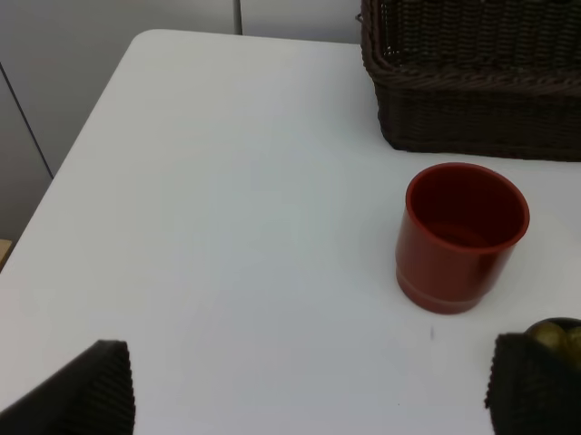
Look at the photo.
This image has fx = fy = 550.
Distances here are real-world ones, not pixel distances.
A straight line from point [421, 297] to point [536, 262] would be 4.4 inches long.
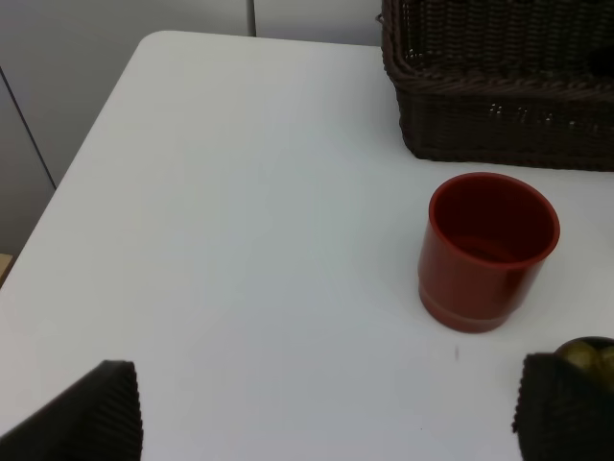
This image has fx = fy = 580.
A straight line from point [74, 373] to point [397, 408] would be 8.3 inches long.
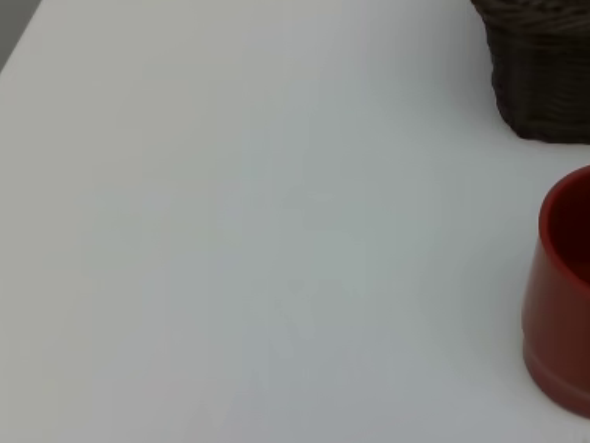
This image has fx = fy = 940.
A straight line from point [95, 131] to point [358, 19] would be 7.0 inches long.
